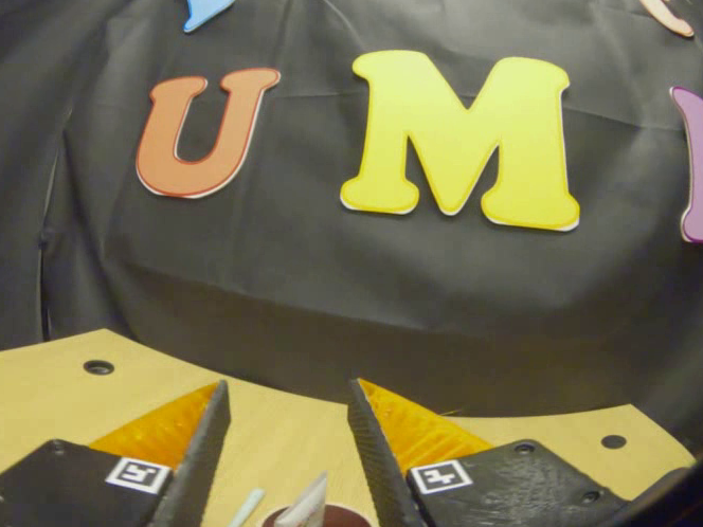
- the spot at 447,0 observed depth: 18.0 in
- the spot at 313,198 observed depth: 20.5 in
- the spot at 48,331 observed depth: 25.2 in
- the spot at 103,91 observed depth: 23.6 in
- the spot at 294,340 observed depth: 20.3 in
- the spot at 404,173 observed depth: 19.4 in
